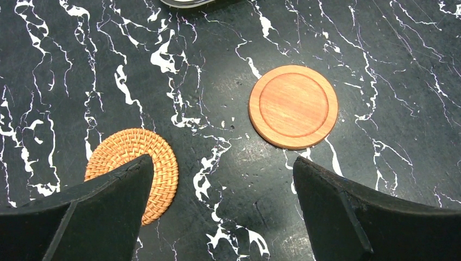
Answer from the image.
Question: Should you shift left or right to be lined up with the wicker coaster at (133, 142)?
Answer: left

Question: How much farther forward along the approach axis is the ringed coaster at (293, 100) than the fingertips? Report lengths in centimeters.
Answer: 9.7 centimeters

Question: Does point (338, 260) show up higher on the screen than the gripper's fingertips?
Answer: no

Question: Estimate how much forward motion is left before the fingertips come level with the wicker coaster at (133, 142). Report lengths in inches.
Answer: 2.6 inches

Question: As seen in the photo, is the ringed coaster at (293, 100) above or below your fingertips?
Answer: above

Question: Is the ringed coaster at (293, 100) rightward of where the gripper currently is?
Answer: yes

